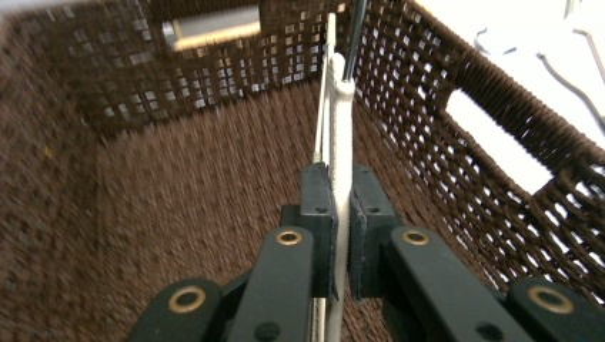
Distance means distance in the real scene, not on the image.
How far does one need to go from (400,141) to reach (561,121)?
0.13 meters

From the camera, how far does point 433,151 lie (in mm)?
243

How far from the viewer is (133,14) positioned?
221 millimetres

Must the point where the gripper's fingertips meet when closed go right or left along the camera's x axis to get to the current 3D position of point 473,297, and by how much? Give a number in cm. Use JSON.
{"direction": "right", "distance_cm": 2.0}

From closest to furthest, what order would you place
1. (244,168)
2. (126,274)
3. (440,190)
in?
(126,274)
(440,190)
(244,168)

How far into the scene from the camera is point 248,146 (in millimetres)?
284

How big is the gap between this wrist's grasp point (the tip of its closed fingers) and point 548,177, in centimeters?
13.1

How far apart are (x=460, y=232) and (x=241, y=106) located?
22.7cm

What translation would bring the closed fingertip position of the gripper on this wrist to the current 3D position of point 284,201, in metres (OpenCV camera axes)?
(-0.025, 0.018, 0.140)

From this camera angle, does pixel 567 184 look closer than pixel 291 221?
No

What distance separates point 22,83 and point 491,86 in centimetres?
27.3

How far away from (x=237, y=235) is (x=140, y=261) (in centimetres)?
7.1

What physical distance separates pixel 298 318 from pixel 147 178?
0.819 ft

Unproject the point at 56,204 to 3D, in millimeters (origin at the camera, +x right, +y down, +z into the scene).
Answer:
(-146, 20, 181)

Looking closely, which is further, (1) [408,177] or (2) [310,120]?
(2) [310,120]

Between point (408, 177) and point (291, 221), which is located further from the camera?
point (408, 177)

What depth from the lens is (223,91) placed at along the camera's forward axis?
29.9 cm

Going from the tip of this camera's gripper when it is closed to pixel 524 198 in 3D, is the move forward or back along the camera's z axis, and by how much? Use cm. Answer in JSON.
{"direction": "forward", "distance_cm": 6.9}

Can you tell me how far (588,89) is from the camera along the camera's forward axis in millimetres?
351

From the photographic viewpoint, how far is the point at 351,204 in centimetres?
8.7

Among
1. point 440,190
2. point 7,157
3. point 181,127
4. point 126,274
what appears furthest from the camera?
point 181,127

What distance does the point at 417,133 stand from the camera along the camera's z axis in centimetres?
25.6

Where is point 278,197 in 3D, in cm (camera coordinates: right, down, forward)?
(-2.0, 2.2, 25.6)

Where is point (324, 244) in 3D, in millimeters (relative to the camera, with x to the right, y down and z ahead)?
(5, 18, 78)

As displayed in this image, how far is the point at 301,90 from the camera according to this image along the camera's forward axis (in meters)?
0.33

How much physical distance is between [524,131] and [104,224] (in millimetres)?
288

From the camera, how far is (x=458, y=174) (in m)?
0.22
